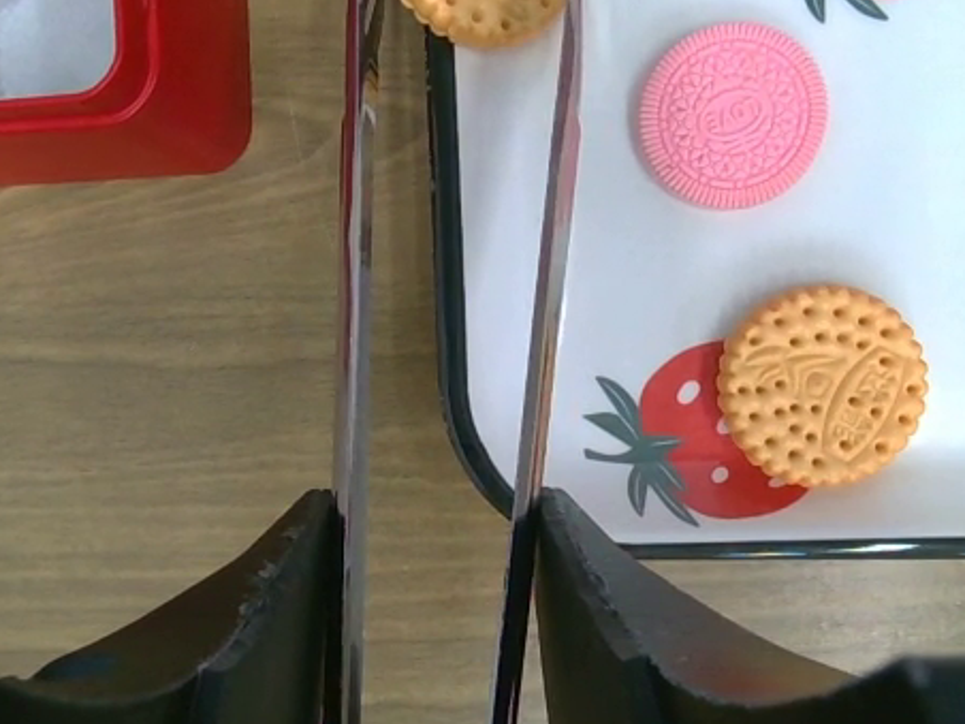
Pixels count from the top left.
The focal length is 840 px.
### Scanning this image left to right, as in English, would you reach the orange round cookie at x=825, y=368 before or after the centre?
after

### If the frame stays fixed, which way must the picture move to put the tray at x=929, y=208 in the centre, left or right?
left

